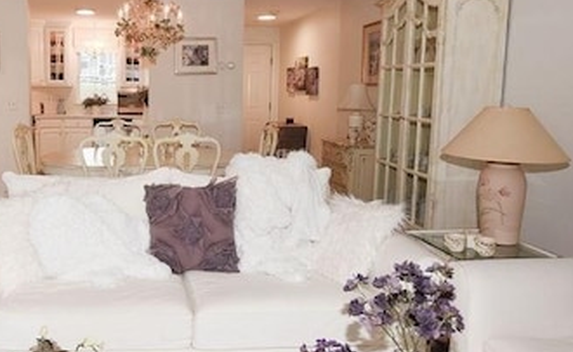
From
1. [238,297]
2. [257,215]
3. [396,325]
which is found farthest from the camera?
[257,215]

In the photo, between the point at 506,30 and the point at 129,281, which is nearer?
the point at 129,281

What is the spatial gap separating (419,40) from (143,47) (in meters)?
2.25

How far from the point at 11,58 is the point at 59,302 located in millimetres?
4917

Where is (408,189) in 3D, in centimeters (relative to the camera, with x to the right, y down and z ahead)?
(85, 10, 451)

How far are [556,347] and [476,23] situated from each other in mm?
2387

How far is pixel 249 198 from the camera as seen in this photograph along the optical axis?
2958 millimetres

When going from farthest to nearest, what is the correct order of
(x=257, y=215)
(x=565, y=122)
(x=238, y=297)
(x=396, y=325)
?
(x=565, y=122) > (x=257, y=215) > (x=238, y=297) > (x=396, y=325)

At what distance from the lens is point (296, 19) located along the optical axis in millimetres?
9680

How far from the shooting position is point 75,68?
9009 millimetres

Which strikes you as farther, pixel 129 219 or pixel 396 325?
pixel 129 219

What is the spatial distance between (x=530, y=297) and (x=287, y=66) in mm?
8512

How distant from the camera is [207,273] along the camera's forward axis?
2807mm

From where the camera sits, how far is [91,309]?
91.0 inches

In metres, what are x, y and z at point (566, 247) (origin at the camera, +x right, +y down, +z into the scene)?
(1.53, 0.40, 3.65)

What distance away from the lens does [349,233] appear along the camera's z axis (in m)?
2.81

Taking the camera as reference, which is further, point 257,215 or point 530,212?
point 530,212

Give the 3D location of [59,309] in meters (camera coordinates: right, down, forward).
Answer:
(-0.89, 0.53, 2.28)

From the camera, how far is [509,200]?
3.15m

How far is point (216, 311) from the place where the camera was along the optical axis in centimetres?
241

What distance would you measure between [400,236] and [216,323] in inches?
35.9

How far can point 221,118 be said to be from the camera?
735 centimetres

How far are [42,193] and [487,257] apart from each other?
82.3 inches
